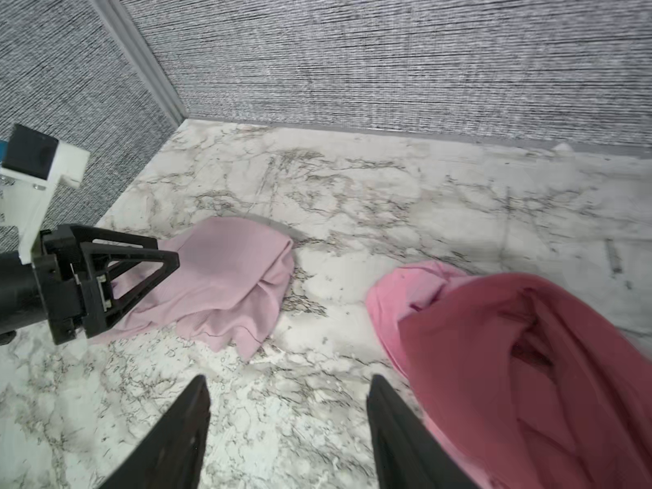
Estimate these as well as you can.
What's the range from the camera to point <405, 247> (cm)? Answer in JSON. -> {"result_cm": 38.3}
What's the range from the camera to point <306, 316> (cm)? Answer in JSON. -> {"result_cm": 36.1}
What's the range from the camera to point <38, 227> (cm)? Answer in JSON. -> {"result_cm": 17.6}
What's the range from the camera to point <511, 47> (cm)? Answer in JSON. -> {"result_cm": 38.2}
